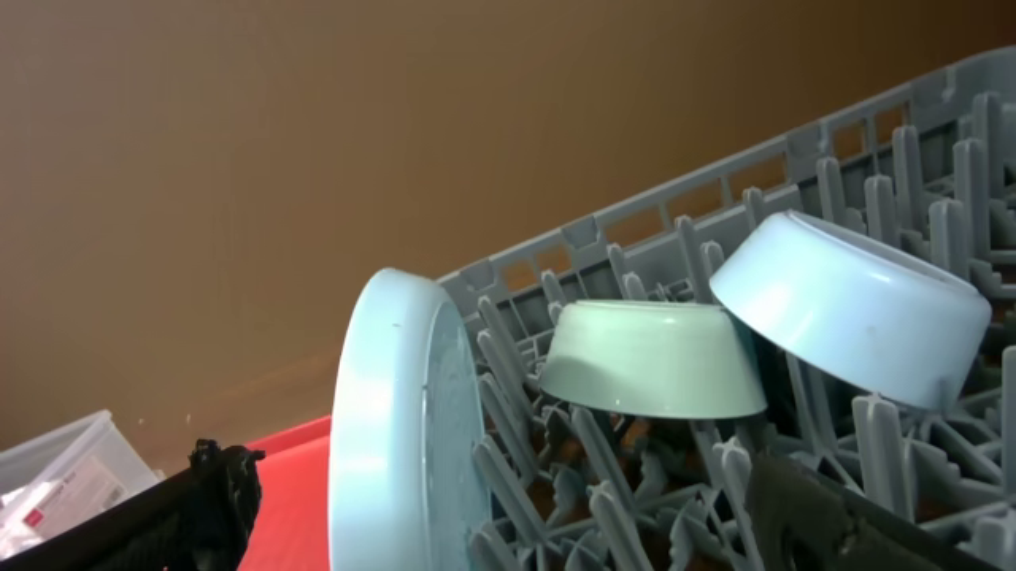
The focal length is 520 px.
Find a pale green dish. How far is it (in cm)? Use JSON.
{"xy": [646, 359], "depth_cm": 23.8}
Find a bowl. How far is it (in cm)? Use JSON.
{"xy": [869, 311], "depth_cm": 21.1}
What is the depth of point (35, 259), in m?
0.636
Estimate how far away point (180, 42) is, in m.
0.528
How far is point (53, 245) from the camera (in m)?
0.627
